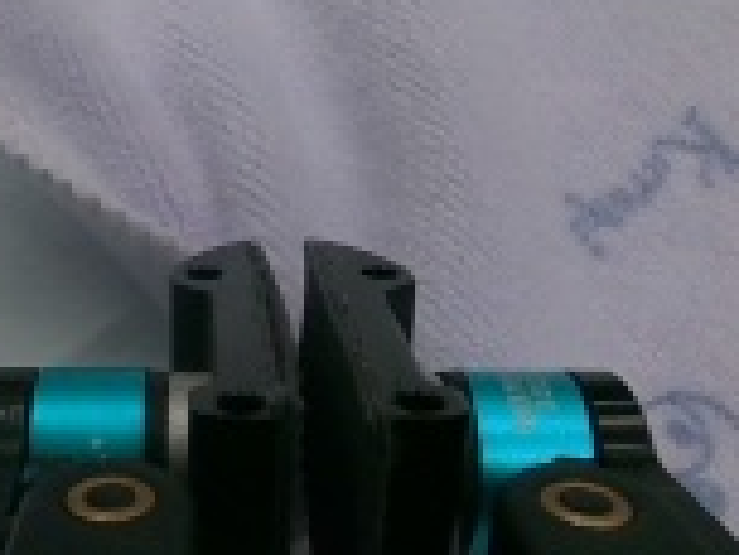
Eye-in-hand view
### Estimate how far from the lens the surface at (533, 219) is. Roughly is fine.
roughly 0.11 metres

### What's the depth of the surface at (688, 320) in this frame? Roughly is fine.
roughly 0.13 metres

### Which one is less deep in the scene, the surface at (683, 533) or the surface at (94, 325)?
the surface at (683, 533)

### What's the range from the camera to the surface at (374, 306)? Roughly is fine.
roughly 0.09 metres

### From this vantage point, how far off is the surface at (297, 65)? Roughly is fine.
roughly 0.12 metres

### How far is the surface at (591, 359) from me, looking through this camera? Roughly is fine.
roughly 0.11 metres

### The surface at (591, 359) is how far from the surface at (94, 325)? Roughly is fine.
roughly 0.05 metres

